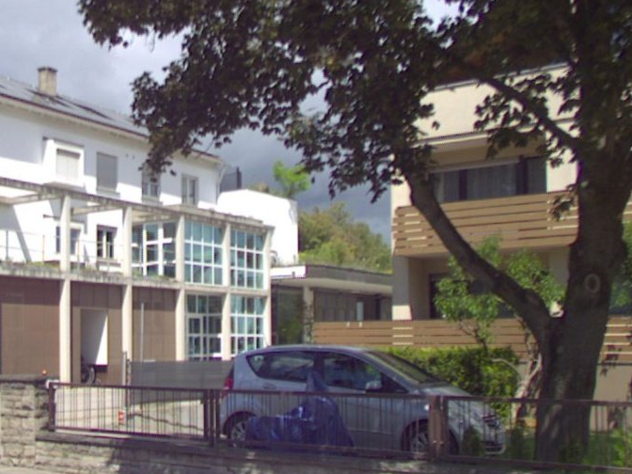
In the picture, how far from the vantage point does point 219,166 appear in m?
43.3

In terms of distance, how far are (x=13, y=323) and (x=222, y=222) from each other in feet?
42.6

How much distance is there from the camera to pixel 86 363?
32343 mm

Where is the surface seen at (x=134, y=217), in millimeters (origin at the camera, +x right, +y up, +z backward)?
(-7132, 824, -37288)

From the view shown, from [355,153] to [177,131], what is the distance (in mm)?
2708

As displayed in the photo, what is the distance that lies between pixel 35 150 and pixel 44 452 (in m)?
24.2

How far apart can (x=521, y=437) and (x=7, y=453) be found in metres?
7.19

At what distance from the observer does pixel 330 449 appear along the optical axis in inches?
353

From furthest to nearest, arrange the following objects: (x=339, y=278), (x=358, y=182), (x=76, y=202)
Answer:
(x=339, y=278), (x=76, y=202), (x=358, y=182)

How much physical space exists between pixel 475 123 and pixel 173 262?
89.4ft

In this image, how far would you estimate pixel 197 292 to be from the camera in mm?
36828

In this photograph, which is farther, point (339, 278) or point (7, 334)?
point (339, 278)

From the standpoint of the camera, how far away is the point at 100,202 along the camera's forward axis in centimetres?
3190

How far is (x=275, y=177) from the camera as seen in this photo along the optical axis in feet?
153

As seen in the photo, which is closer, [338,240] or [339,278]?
[339,278]

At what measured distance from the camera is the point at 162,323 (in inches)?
1382

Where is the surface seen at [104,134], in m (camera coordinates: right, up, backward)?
(-8.10, 3.92, -36.15)

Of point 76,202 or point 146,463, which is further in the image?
point 76,202

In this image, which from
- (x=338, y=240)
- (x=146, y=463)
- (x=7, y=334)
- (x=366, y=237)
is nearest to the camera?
(x=146, y=463)

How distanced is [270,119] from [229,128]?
512 millimetres

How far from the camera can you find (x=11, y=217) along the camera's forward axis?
3164cm

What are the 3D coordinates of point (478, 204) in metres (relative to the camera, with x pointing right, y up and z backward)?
(3.47, 0.66, -22.70)

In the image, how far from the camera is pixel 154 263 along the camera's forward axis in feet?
129
